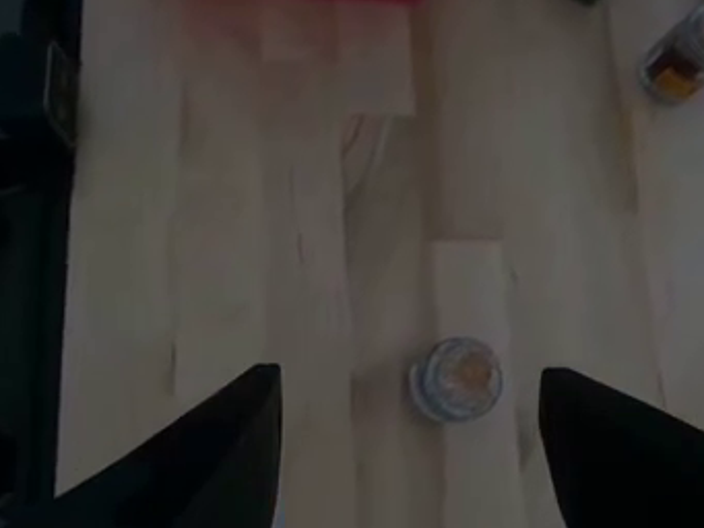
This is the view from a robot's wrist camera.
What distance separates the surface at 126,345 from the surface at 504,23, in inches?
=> Approx. 12.1 inches
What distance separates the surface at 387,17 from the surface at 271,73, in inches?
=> Approx. 3.3 inches
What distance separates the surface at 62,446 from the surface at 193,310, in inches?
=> Approx. 3.7 inches
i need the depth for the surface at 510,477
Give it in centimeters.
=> Approx. 36.2 centimeters
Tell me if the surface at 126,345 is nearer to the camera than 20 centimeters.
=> No
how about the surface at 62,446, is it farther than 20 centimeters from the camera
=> Yes
